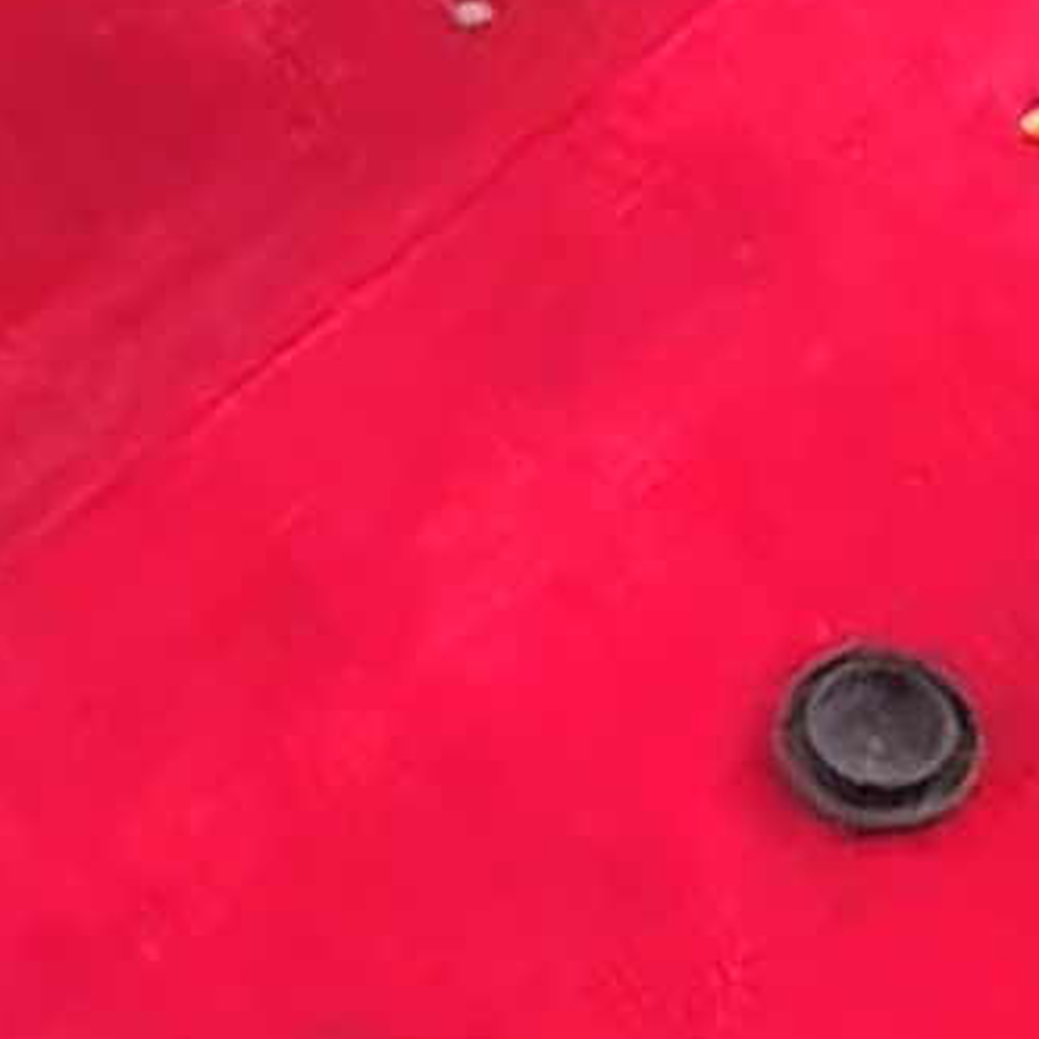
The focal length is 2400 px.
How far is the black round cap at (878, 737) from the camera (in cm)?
39.4
